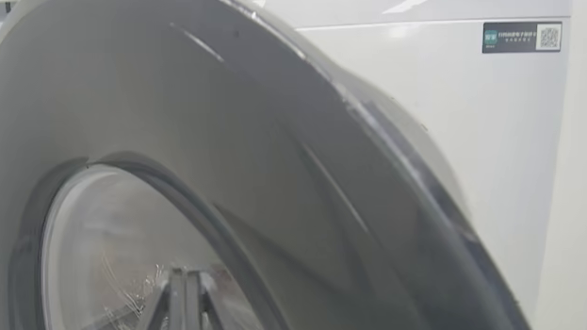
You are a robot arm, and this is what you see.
**Question:** How far does the point at (573, 324) lie from the point of view of this shot? Answer in a sentence.
**Answer:** It's 1.112 metres away.

**Question:** Of the point at (582, 24) and the point at (434, 32), which is a longer way from the camera? Answer in a sentence.
**Answer:** The point at (582, 24) sits farther back.

**Question:** Which is nearer in depth, the point at (580, 226) or the point at (309, 4)? Tell me briefly.
**Answer:** The point at (309, 4), I think.

